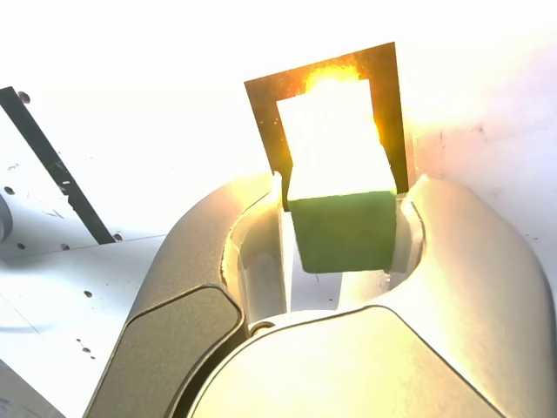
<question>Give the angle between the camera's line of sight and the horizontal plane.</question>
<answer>56°.</answer>
